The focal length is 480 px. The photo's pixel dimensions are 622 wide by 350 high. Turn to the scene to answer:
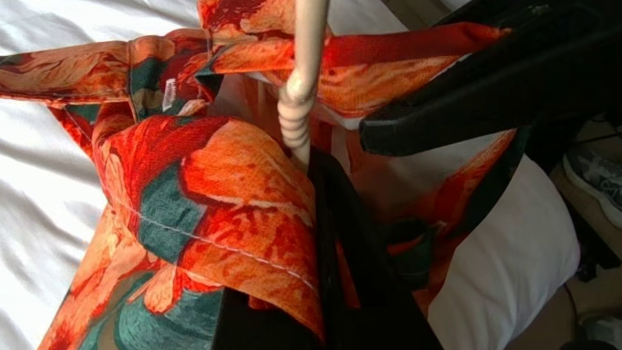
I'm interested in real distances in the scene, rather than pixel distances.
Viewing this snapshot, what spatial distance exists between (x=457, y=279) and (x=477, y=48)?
385 mm

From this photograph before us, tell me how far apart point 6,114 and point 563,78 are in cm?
39.6

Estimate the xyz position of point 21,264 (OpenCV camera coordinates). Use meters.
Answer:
(-0.216, 0.067, 0.331)

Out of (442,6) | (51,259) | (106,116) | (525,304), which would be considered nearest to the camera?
(106,116)

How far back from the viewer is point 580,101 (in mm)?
113

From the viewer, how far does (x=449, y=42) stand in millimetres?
105

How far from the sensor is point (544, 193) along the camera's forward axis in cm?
54.7

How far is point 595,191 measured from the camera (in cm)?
136.5

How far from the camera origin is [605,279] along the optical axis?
4.161ft

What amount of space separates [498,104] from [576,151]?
4.795 ft

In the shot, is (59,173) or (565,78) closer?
(565,78)

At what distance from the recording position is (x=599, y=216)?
1.340m

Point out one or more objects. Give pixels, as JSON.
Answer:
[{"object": "shirt", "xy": [192, 208]}, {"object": "hanger", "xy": [305, 24]}]

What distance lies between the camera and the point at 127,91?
147mm

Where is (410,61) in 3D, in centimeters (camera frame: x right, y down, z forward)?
(2.0, -2.3, 10.2)

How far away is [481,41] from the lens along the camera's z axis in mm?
107

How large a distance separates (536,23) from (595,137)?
153.1 centimetres

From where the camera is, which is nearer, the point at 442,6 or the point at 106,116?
the point at 106,116
